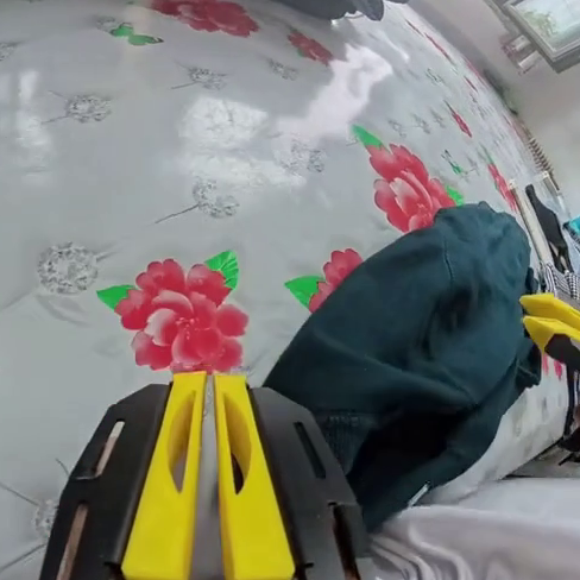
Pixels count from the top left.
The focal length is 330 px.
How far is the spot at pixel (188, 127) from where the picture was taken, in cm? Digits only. 23.1
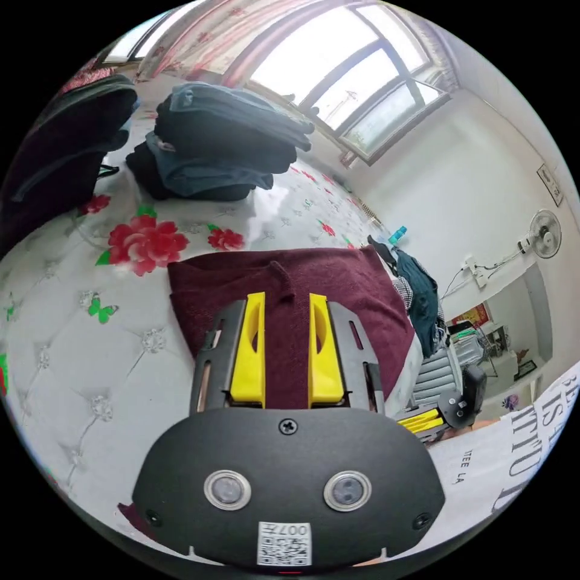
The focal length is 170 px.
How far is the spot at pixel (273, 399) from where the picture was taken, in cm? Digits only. 18.6
